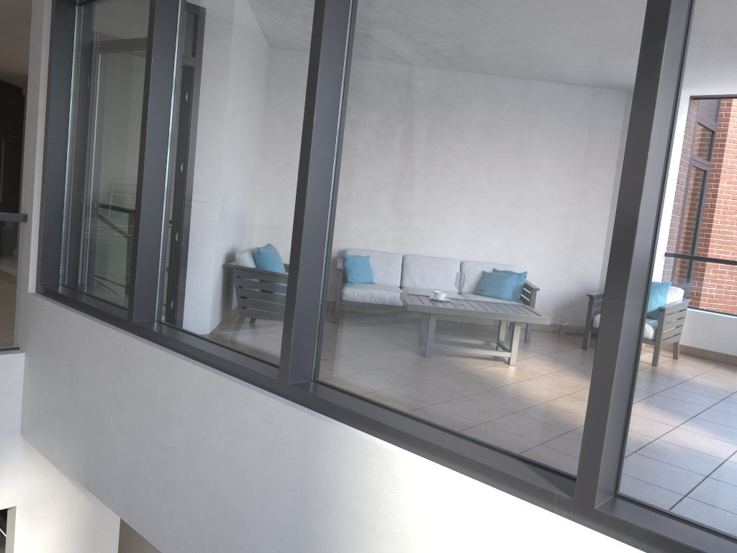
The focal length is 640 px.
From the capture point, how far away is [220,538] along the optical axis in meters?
2.71

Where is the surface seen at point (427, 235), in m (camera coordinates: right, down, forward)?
(0.20, -0.14, 2.19)

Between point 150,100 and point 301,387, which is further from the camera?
point 150,100

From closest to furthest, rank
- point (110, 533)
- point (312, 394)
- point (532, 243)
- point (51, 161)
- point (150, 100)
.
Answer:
point (532, 243) → point (312, 394) → point (150, 100) → point (51, 161) → point (110, 533)

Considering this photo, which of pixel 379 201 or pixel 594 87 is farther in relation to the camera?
pixel 379 201

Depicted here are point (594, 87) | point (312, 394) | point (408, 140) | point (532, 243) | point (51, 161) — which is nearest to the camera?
point (594, 87)

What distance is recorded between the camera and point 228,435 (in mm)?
2674

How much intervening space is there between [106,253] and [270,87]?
1656mm

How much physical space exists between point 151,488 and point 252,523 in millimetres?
790

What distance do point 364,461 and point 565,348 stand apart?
778mm

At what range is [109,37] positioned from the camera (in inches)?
147

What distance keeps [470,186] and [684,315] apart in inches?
29.7

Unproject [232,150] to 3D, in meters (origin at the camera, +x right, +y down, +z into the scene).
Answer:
(-0.63, -0.58, 2.94)

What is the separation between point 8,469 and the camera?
13.8 feet

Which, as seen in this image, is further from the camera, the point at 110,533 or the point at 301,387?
the point at 110,533

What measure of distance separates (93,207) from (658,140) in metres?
3.31

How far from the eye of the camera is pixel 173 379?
2.96 metres

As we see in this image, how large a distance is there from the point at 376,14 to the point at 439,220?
2.69 feet

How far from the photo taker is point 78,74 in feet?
13.2

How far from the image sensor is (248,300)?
2854 millimetres

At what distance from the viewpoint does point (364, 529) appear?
2.16 m

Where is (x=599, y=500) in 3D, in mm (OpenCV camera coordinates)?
(612, 593, 1688)

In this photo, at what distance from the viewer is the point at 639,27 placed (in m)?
1.71
